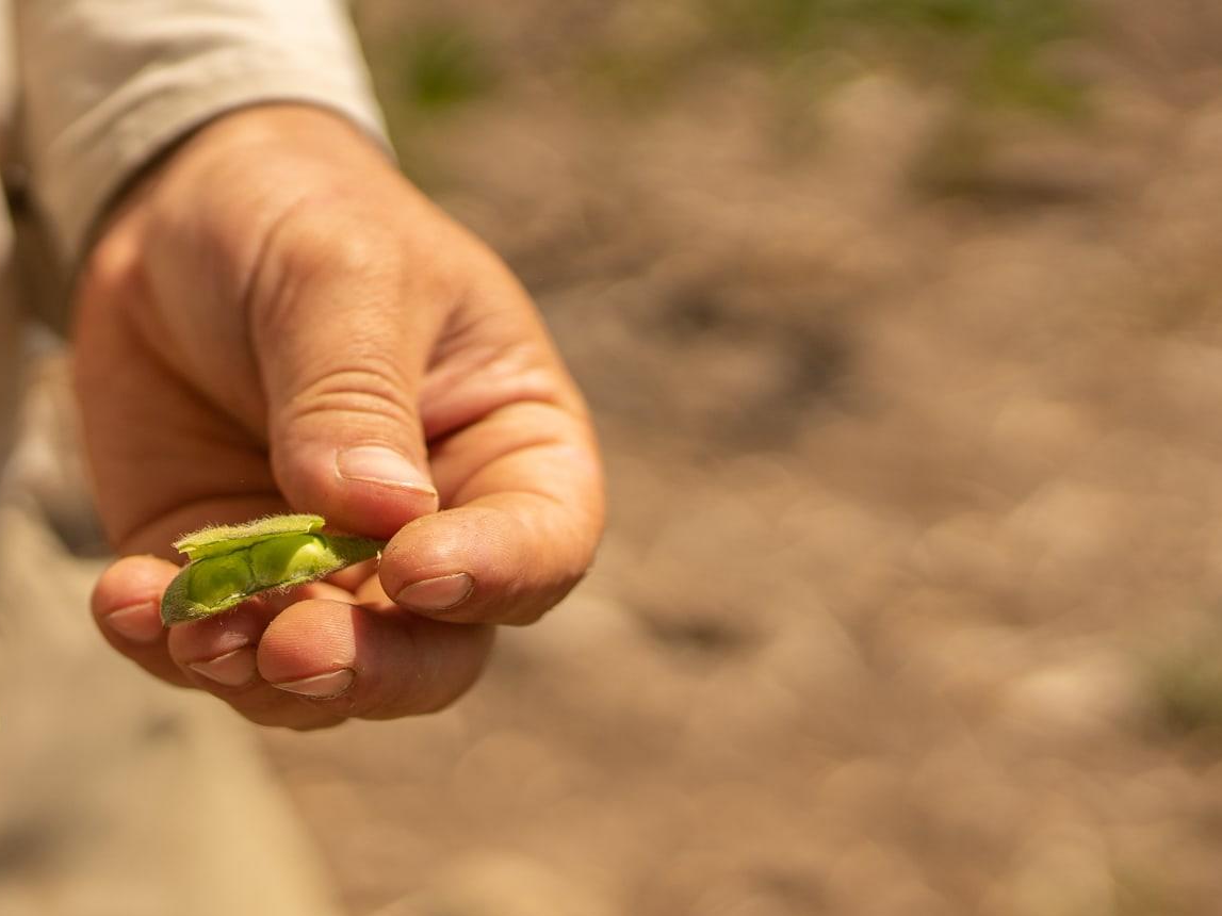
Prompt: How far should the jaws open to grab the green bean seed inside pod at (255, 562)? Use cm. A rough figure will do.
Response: 1 cm

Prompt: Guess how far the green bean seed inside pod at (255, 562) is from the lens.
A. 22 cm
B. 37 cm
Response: B.

